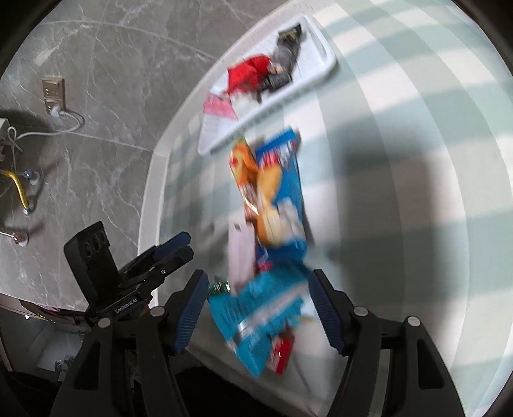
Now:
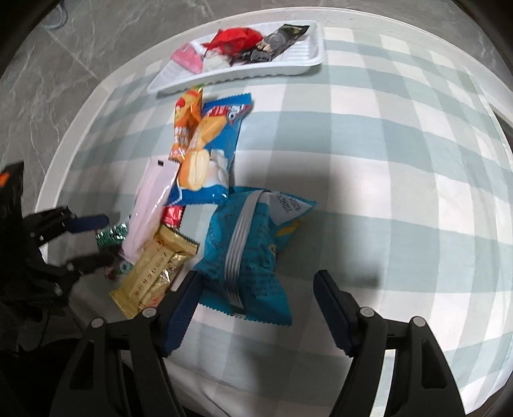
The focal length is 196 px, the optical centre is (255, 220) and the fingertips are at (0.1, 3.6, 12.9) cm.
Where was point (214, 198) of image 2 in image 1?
[296, 253]
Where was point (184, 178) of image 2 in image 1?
[264, 239]
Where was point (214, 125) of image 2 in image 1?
[272, 180]
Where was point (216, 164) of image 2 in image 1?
[287, 219]
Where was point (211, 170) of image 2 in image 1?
[285, 227]
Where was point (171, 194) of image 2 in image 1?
[256, 254]
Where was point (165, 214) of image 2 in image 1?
[258, 272]
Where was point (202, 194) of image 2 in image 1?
[284, 252]
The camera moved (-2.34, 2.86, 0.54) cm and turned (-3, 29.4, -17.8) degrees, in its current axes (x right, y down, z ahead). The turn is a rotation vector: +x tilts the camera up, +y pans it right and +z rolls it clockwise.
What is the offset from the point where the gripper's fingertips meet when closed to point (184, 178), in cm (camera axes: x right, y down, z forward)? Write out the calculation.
Same point in image 1: (264, 239)
Lens distortion: small
With the camera's turn undone = (264, 239) rotated by (3, -29.4, 17.8) degrees = (152, 215)
Parallax in y = 215 - 178 = 37 px
Pixels from centre = 215 - 220 = -5 px
Depth = (focal length * move down - pixels from centre * move ahead) / parallax = (196 * 2.86 - (-5) * 0.54) / 37 = (560.56 - (-2.7)) / 37 = 563.26 / 37 = 15.2 cm
Right of the camera ~ -5.9 cm
Down from the camera ~ -3.5 cm
Offset = (right, down, depth) - fingertips = (-5.9, -3.5, 15.2) - (0.1, 3.6, 12.9) = (-6.0, -7.1, 2.3) cm
Between the fingers? no
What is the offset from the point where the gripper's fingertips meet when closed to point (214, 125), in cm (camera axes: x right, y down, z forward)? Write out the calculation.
Same point in image 1: (272, 180)
Lens distortion: too large to triangulate
Estimated depth ~ 15.8 cm
Right of the camera ~ -3.7 cm
Down from the camera ~ -8.4 cm
Offset = (right, down, depth) - fingertips = (-3.7, -8.4, 15.8) - (0.1, 3.6, 12.9) = (-3.8, -12.0, 2.9) cm
Between the fingers? no
